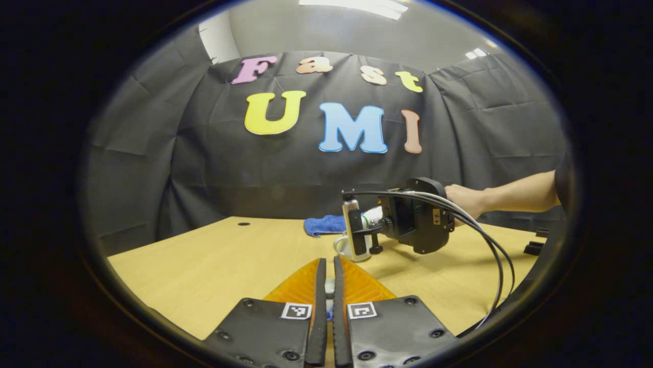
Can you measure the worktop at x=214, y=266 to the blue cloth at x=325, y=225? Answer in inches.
16.6
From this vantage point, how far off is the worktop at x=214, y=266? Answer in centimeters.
26.4
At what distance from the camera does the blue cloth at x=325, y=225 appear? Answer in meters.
0.602
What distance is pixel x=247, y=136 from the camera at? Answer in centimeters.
73.3
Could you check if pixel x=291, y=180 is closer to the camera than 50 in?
Yes.
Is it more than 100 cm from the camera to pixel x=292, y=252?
No.
